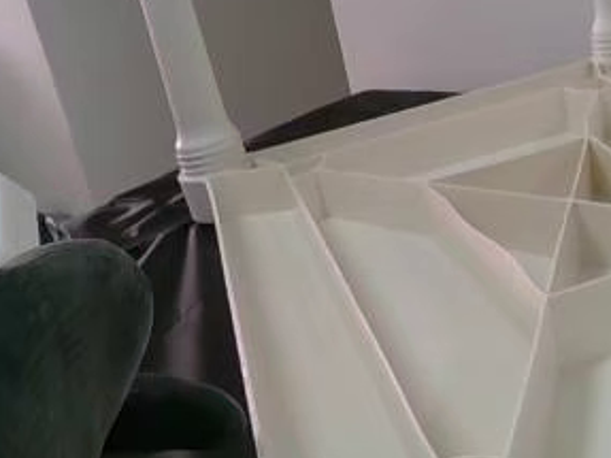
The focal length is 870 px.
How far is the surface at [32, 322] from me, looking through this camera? Approx. 7.6 cm.
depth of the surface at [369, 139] Approx. 55.2 cm.
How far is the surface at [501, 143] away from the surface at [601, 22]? Approx. 11.7 cm.
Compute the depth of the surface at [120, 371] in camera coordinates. Approx. 9.8 cm.
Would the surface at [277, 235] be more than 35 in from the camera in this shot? No.
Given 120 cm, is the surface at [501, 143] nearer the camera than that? Yes.
